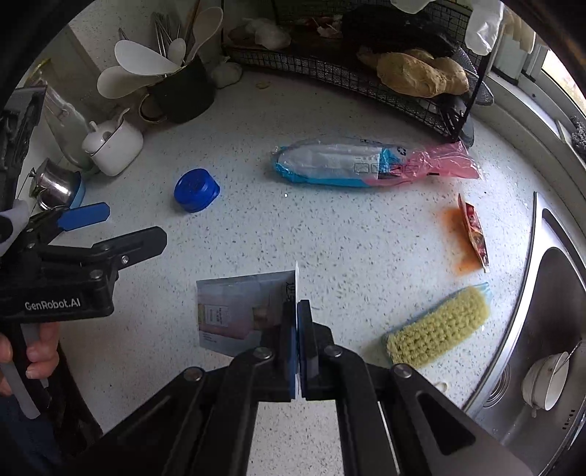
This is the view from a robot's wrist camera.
Less than 100 millimetres from the camera: is that where pixel (397, 409) is? Write 1 for yes and 0 for no.
Answer:
1
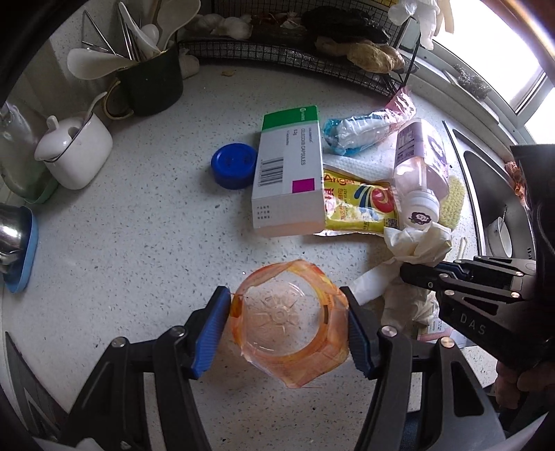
Less than 300 millimetres from the camera: is that where pixel (184, 321) is? Write 1 for yes and 0 for no.
Answer:
1
